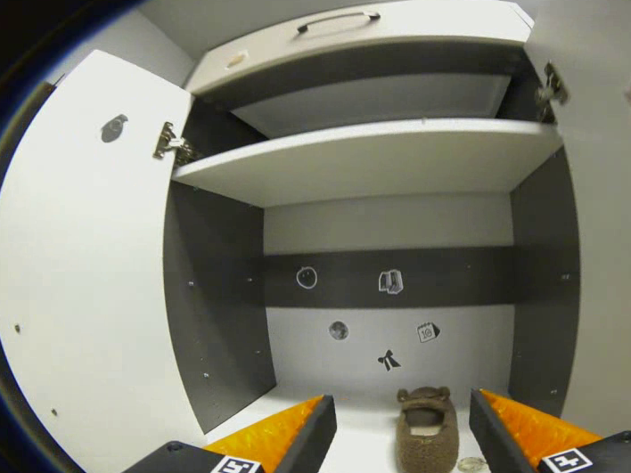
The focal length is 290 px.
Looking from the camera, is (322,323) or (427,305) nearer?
(427,305)

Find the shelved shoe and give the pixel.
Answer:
[428,432]

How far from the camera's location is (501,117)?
0.389m

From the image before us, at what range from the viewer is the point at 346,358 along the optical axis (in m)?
0.525

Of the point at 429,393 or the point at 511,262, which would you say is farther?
the point at 511,262

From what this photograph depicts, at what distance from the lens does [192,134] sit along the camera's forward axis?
0.385m

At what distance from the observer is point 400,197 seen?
0.533 m

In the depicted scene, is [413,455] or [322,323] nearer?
[413,455]

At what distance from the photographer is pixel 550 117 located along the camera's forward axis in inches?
7.86

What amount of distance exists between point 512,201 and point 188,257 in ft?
1.828

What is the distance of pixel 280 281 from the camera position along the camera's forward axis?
0.605 meters

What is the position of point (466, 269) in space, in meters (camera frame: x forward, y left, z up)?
(0.460, -0.272, -0.065)

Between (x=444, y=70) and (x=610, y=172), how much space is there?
29.4cm

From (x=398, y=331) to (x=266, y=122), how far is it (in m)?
0.532

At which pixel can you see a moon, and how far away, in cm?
(338, 330), 54.1 cm

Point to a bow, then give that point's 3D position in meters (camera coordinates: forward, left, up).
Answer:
[388,360], at (0.491, -0.131, -0.272)

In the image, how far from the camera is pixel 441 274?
47.8 cm

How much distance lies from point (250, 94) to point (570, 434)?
529 mm

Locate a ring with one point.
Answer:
(307, 278)

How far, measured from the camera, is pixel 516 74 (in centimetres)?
26.8

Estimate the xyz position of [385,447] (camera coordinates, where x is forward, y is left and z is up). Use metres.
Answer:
(0.296, -0.076, -0.343)
